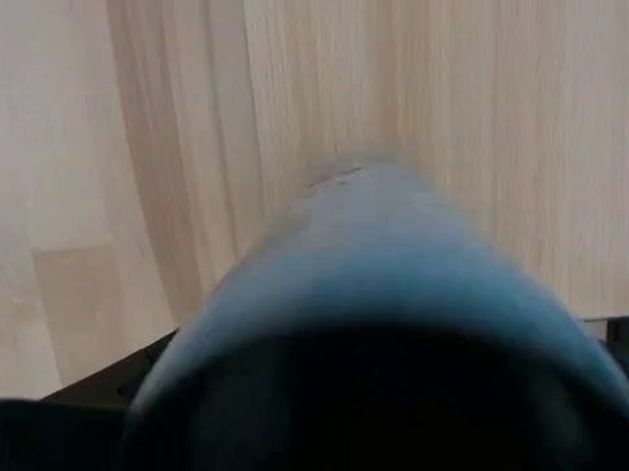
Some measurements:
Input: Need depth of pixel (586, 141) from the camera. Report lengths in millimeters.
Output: 196 millimeters
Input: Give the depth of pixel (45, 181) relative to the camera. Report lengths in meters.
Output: 0.238 meters
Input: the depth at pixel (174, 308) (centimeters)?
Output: 25.3 centimeters
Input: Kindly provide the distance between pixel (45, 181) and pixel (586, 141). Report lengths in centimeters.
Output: 28.2 centimeters
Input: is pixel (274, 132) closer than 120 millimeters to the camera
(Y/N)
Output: N
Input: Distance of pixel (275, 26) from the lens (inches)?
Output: 7.3 inches
